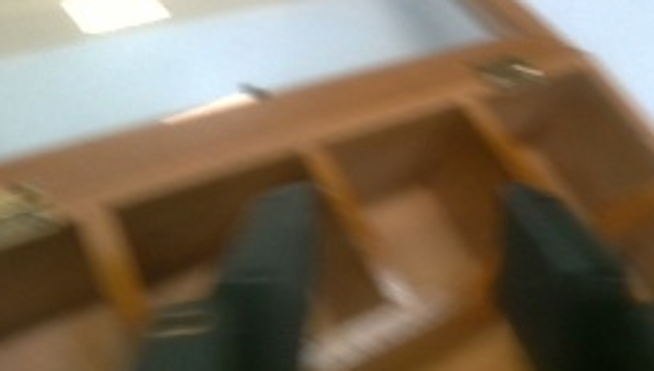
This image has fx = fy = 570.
### Is the camera closer to the surface at (253,312) than to the surface at (63,125)? Reply YES or NO.
YES

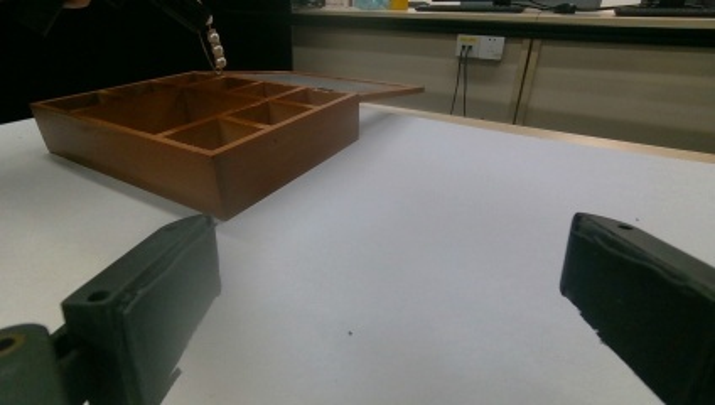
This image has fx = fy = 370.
### Is the camera closer to the surface at (385,265) than to the surface at (360,323)? Reply YES or NO.
NO

